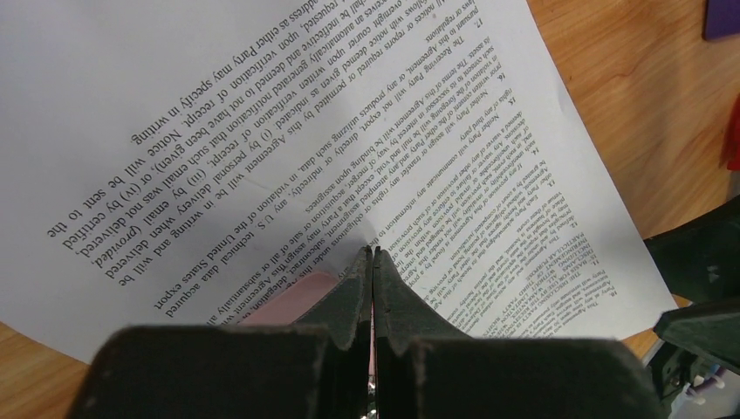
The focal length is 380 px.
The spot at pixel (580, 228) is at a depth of 23 centimeters.
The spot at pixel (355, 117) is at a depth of 14 centimeters.
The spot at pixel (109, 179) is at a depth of 10 centimeters.
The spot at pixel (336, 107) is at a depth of 13 centimeters.
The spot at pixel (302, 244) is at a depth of 14 centimeters.
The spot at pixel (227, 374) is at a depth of 3 centimeters.
